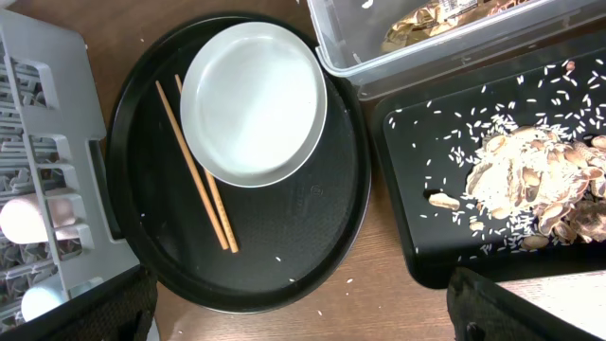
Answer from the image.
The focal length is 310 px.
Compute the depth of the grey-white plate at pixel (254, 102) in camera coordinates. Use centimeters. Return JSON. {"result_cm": 37.0}
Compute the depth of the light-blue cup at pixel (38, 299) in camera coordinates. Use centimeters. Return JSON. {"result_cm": 35.7}
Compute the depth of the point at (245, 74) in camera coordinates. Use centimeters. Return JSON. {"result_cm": 37.0}
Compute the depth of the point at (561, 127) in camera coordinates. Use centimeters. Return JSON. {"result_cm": 27.9}
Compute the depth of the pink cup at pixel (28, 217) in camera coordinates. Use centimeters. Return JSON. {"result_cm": 36.3}
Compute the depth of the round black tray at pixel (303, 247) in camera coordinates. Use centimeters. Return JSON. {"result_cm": 36.2}
